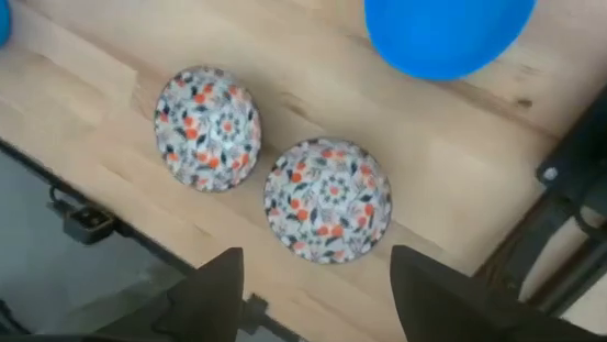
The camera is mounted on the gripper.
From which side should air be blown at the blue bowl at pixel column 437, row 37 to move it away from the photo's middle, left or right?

left

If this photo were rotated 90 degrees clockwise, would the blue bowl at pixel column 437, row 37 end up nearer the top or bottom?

bottom

